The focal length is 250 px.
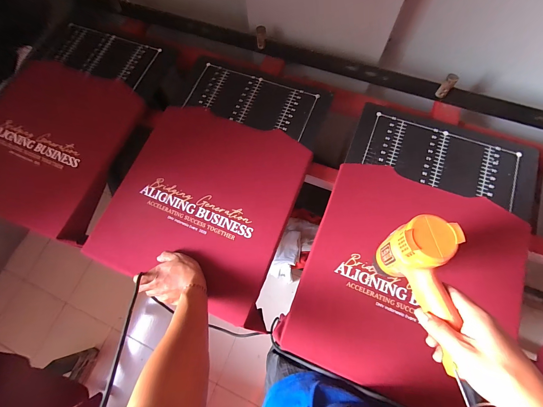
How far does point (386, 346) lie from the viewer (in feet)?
1.56

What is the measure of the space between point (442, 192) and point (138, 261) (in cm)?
67.4

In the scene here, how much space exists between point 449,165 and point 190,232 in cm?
60.6

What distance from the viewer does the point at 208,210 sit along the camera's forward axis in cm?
57.7

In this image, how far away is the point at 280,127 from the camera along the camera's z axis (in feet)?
2.07

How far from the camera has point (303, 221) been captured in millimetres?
1307

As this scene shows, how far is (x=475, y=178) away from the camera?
564mm

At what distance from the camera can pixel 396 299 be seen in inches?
19.65

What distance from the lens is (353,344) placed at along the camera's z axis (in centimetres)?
48.2

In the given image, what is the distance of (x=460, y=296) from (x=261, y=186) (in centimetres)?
40.4

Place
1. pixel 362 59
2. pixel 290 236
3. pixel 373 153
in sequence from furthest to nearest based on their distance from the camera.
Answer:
pixel 290 236, pixel 362 59, pixel 373 153

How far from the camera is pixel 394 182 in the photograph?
572 millimetres

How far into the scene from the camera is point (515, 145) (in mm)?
582

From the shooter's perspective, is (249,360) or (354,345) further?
(249,360)

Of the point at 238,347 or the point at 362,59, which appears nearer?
the point at 362,59

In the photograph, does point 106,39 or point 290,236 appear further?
point 290,236

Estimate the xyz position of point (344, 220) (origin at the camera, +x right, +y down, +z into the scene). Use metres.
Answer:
(0.158, 0.038, 0.550)

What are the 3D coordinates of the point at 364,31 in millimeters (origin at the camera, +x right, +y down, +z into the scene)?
(232, -430, 633)

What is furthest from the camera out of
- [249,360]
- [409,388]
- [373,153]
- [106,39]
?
[249,360]

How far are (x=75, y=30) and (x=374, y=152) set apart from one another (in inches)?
37.73

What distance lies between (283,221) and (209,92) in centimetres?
40.5

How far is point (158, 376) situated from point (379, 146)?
598 millimetres

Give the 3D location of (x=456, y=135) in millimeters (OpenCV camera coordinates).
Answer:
(439, -161, 600)
